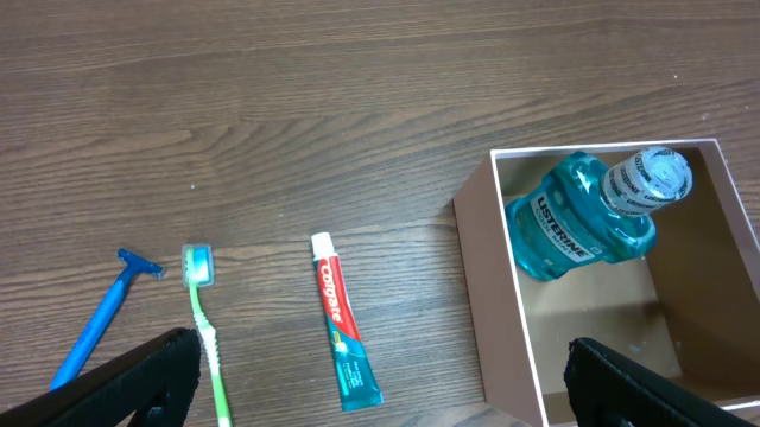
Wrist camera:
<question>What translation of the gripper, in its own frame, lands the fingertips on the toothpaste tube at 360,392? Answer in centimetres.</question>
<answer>1.6 cm left, 18.8 cm down, 14.0 cm forward</answer>
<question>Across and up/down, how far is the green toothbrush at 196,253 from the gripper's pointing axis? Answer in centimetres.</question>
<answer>15.5 cm left, 10.0 cm down</answer>
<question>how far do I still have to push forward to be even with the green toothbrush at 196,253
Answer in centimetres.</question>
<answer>Around 20.5 cm</answer>
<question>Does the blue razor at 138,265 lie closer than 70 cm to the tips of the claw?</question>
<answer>Yes</answer>
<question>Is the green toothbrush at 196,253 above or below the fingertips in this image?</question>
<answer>Above</answer>
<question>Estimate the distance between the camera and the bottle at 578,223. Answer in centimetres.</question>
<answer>Around 24.8 cm</answer>
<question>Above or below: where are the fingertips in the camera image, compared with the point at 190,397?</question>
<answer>Above</answer>
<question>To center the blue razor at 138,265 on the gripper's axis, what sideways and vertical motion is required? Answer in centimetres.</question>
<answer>20.2 cm left, 10.6 cm down</answer>
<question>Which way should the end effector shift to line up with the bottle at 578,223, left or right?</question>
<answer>Right</answer>
